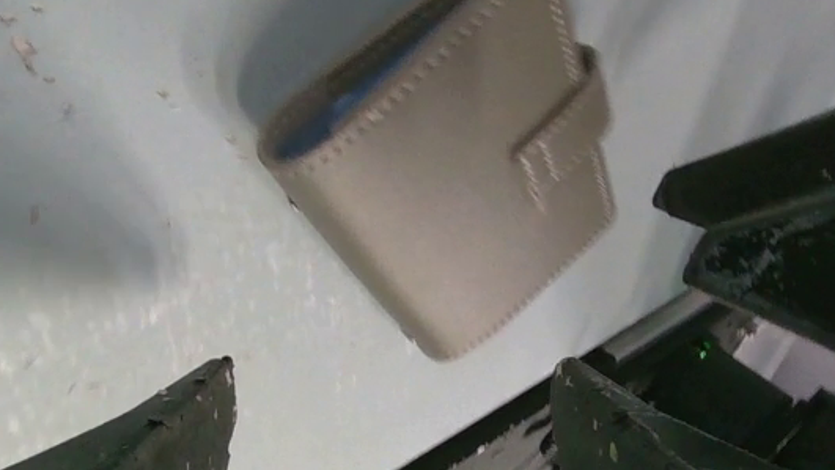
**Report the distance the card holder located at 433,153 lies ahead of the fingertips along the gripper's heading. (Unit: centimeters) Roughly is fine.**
4cm

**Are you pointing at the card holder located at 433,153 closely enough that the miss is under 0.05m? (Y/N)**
Y

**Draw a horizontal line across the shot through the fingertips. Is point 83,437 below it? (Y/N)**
Y

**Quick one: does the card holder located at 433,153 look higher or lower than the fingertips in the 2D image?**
higher

